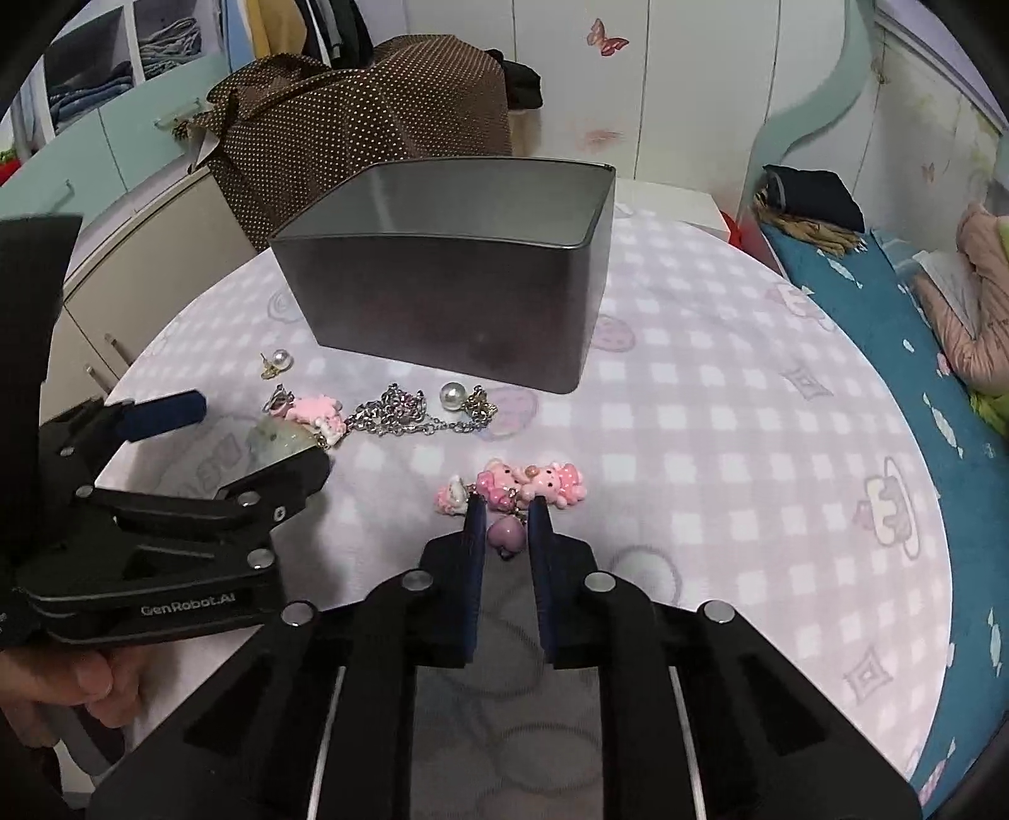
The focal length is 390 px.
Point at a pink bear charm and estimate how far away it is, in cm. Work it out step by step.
Position in the image: (499, 485)
Edges: (475, 481), (518, 488)
Size in the image = √((518 - 475)² + (488 - 481)²) = 44 px
Physical size ≈ 1.5 cm
Distance = focal length · physical size / size in the image = 390 · 1.5 / 44 = 13.3 cm
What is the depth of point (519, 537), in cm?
12.4
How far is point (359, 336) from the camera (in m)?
0.176
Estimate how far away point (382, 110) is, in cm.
44.0
